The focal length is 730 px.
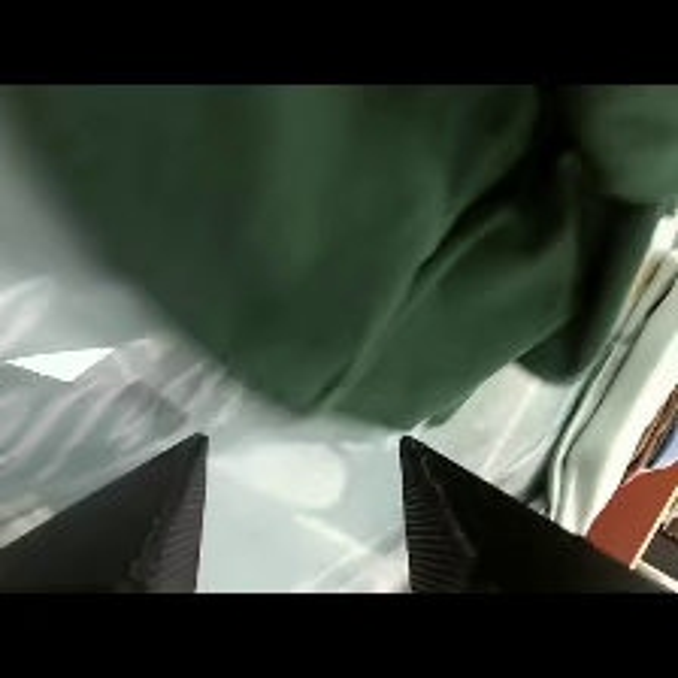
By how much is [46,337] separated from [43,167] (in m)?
0.031

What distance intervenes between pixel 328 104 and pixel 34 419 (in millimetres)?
87

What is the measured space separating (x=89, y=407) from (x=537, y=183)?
166 millimetres

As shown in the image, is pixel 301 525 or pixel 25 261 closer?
pixel 25 261

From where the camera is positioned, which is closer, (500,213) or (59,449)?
(59,449)

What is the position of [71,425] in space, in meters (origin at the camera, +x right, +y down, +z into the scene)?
(-0.048, 0.015, 0.142)

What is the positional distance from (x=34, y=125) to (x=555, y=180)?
0.601 feet

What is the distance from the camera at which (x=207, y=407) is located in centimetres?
17.1

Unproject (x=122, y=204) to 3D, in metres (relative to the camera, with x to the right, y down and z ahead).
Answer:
(-0.034, -0.026, 0.127)

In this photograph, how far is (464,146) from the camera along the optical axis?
0.197 m

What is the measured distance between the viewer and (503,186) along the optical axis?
22.6 cm

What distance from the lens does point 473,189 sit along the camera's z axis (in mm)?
211

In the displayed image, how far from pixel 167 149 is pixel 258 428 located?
0.278 feet

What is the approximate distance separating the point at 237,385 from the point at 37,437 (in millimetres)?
52

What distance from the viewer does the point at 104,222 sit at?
0.126 meters

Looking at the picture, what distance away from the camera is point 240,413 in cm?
18.2

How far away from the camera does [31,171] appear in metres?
0.112

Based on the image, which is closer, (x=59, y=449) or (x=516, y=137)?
(x=59, y=449)

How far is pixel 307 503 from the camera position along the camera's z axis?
0.233 metres

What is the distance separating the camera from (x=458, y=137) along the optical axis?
19.3 centimetres

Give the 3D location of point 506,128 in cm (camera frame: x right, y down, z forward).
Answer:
(5.5, -6.4, 20.8)
